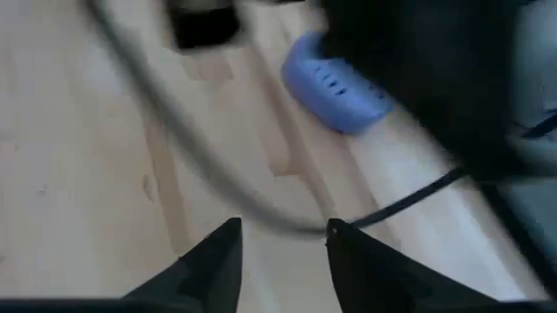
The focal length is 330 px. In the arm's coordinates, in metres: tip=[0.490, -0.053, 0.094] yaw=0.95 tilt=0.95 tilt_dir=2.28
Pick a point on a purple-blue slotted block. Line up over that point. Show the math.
Purple-blue slotted block: pixel (332, 90)
Where the gripper would land: (217, 296)
Error right in the picture ≈ 0.086 m
Error up in the picture ≈ 0.173 m
Picture right, in the arm's axes = (cos(yaw), sin(yaw)) = (cos(0.95), sin(0.95)) = (0.582, 0.813)
Picture up, in the arm's axes = (-sin(yaw), cos(yaw)) = (-0.813, 0.582)
Move = error right · picture right + error up · picture up = 0.086 · (0.582, 0.813) + 0.173 · (-0.813, 0.582) = (-0.091, 0.171) m
New position = tip + move = (0.490, -0.053) + (-0.091, 0.171) = (0.399, 0.118) m
Distance to move = √((-0.091)² + 0.171²) = 0.194 m
Lined up before moving (within 0.02 m)? 0.194 ≥ 0.02, so no
